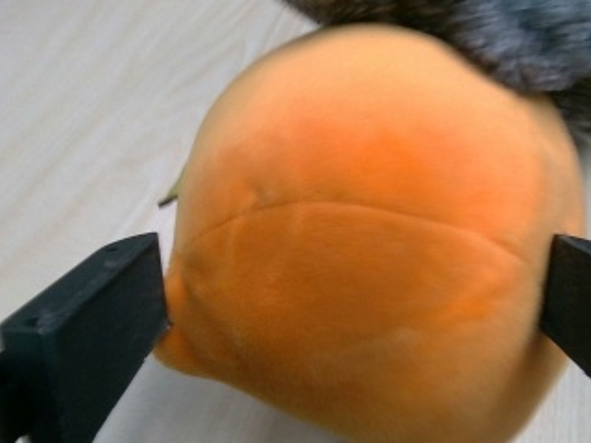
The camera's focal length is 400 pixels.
Question: Looking at this photo, what's the depth of the orange plush ball at pixel (368, 250)? Reply in plain English.
Answer: The depth is 7.9 centimeters.

Question: depth of pixel (385, 357)
Reply in plain English.
Answer: Its depth is about 8.1 centimeters.

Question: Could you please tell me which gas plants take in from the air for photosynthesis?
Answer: Plants take in carbon dioxide for photosynthesis.

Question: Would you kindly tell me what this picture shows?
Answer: A soft, rounded orange plush object sits between two dark gripper fingers on a pale surface, with something dark and fuzzy behind it.

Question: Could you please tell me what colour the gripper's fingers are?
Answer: The gripper's fingers are black.

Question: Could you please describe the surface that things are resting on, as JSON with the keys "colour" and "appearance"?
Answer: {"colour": "pale, whitish", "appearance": "light wood grain"}

Question: Is the separation between the grey fuzzy cloth at pixel (516, 43) and the camera under 13 centimeters?
Answer: Yes.

